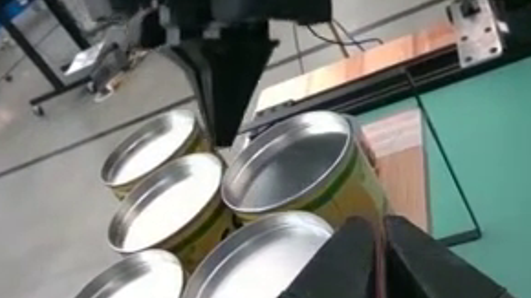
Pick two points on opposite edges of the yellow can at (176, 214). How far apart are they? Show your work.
Real span ≈ 5.5 cm
Edge pixels: (138, 251), (222, 171)
Span in pixels = √((222 - 138)² + (251 - 171)²) = 116 px
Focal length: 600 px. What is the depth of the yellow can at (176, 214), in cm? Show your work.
Distance from the camera = focal length · real span / span in pixels = 600 · 5.5 / 116 = 28.4 cm
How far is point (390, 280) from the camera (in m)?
0.09
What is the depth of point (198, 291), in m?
0.23
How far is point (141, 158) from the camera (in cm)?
35.7
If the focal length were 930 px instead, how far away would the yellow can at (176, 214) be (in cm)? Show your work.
Distance from the camera = focal length · real span / span in pixels = 930 · 5.5 / 116 = 44.1 cm
